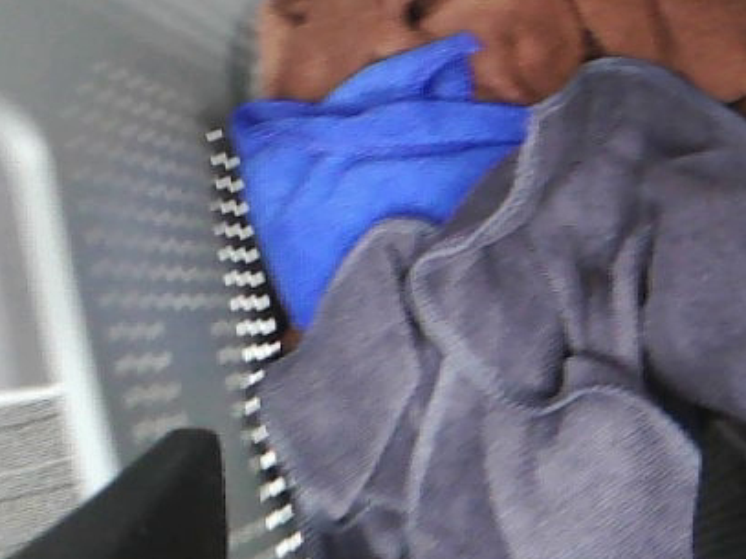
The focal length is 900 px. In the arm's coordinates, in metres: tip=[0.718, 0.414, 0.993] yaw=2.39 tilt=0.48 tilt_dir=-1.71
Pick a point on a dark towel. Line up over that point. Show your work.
Dark towel: at (609, 402)
Spot straight below the gripper: (602, 369)
Offset right in the image ≈ 0.002 m
Offset up in the image ≈ -0.010 m
Image right, in the arm's axes = (cos(yaw), sin(yaw)) = (cos(2.39), sin(2.39)) = (-0.731, 0.683)
Image up, in the arm's axes = (-sin(yaw), cos(yaw)) = (-0.683, -0.731)
Move = offset right · image right + offset up · image up = 0.002 · (-0.731, 0.683) + (-0.010) · (-0.683, -0.731) = (0.005, 0.009) m
Target = tip + move = (0.718, 0.414) + (0.005, 0.009) = (0.723, 0.423) m
Length of the move = √(0.005² + 0.009²) = 0.010 m
Lined up to begin with (within 0.02 m)? 0.010 < 0.02, so yes
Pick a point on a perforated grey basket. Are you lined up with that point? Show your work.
Perforated grey basket: at (112, 131)
Spot straight below the gripper: (602, 369)
Offset right in the image ≈ -0.164 m
Offset up in the image ≈ 0.076 m
Image right, in the arm's axes = (cos(yaw), sin(yaw)) = (cos(2.39), sin(2.39)) = (-0.731, 0.683)
Image up, in the arm's axes = (-sin(yaw), cos(yaw)) = (-0.683, -0.731)
Move = offset right · image right + offset up · image up = -0.164 · (-0.731, 0.683) + 0.076 · (-0.683, -0.731) = (0.068, -0.168) m
Target = tip + move = (0.718, 0.414) + (0.068, -0.168) = (0.786, 0.246) m
Length of the move = √(0.068² + (-0.168)²) = 0.181 m
Lined up (within 0.02 m)? 0.181 ≥ 0.02, so no
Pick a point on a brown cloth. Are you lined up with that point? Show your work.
Brown cloth: at (609, 0)
Spot straight below the gripper: (602, 369)
Offset right in the image ≈ -0.004 m
Offset up in the image ≈ 0.129 m
Image right, in the arm's axes = (cos(yaw), sin(yaw)) = (cos(2.39), sin(2.39)) = (-0.731, 0.683)
Image up, in the arm's axes = (-sin(yaw), cos(yaw)) = (-0.683, -0.731)
Move = offset right · image right + offset up · image up = -0.004 · (-0.731, 0.683) + 0.129 · (-0.683, -0.731) = (-0.085, -0.097) m
Target = tip + move = (0.718, 0.414) + (-0.085, -0.097) = (0.633, 0.317) m
Length of the move = √((-0.085)² + (-0.097)²) = 0.129 m
Lined up (within 0.02 m)? 0.129 ≥ 0.02, so no
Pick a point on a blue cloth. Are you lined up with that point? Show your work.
Blue cloth: at (367, 165)
Spot straight below the gripper: (602, 369)
Offset right in the image ≈ -0.090 m
Offset up in the image ≈ 0.070 m
Image right, in the arm's axes = (cos(yaw), sin(yaw)) = (cos(2.39), sin(2.39)) = (-0.731, 0.683)
Image up, in the arm's axes = (-sin(yaw), cos(yaw)) = (-0.683, -0.731)
Move = offset right · image right + offset up · image up = -0.090 · (-0.731, 0.683) + 0.070 · (-0.683, -0.731) = (0.018, -0.113) m
Target = tip + move = (0.718, 0.414) + (0.018, -0.113) = (0.736, 0.301) m
Length of the move = √(0.018² + (-0.113)²) = 0.114 m
Lined up (within 0.02 m)? 0.114 ≥ 0.02, so no
